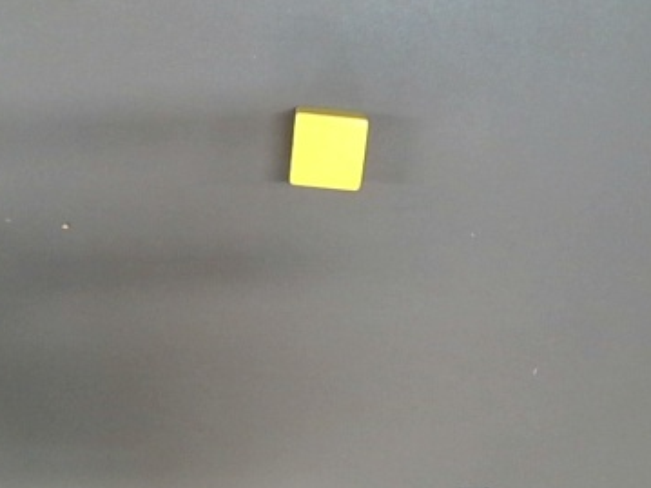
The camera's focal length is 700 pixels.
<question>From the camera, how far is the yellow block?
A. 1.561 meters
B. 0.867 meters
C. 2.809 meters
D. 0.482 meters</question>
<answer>D.</answer>
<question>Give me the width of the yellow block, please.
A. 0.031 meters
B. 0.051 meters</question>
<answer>B.</answer>
